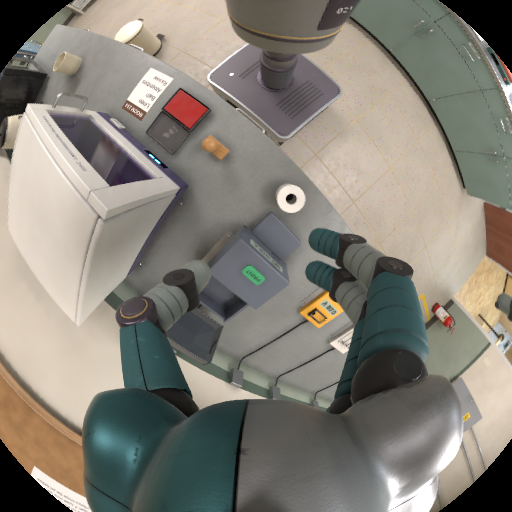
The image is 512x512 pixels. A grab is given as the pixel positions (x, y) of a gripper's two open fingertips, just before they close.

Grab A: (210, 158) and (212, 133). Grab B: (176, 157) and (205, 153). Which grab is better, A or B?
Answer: A

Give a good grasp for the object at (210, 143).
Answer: [[206, 156], [218, 135]]

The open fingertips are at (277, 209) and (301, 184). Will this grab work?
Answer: Yes

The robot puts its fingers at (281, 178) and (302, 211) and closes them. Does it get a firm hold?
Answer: Yes

